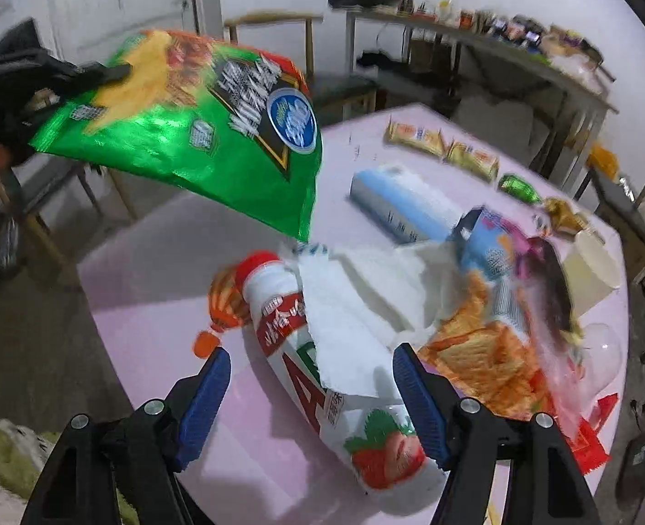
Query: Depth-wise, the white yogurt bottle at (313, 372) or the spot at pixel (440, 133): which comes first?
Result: The white yogurt bottle at (313, 372)
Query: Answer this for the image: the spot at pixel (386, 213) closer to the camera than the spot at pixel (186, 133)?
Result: No
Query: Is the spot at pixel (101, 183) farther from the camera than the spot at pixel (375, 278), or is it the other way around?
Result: The spot at pixel (101, 183)
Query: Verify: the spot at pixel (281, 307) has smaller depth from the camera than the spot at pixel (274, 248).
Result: Yes
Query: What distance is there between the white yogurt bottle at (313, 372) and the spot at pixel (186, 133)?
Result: 15.7 centimeters
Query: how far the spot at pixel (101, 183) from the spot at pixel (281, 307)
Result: 146.7 centimeters
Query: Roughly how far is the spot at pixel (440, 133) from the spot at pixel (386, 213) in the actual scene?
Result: 28.1 centimeters
